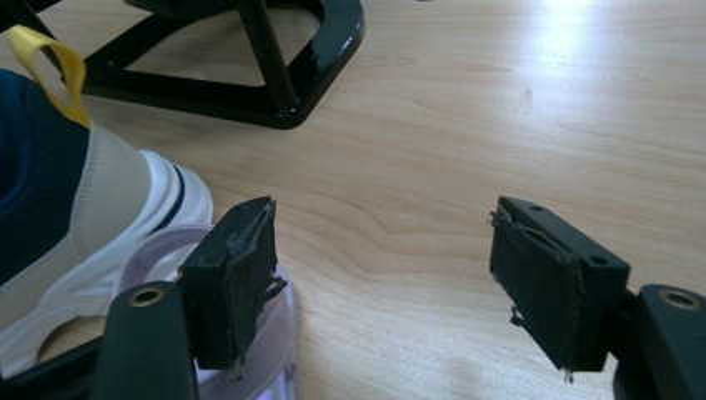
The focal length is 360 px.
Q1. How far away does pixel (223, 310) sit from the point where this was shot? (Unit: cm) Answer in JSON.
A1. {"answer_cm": 7}

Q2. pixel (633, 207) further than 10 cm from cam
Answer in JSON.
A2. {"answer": true}

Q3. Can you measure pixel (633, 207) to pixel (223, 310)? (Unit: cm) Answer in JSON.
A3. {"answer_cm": 20}

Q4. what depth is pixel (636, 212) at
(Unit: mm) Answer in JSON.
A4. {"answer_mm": 176}

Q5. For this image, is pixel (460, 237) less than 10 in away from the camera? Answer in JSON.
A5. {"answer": true}

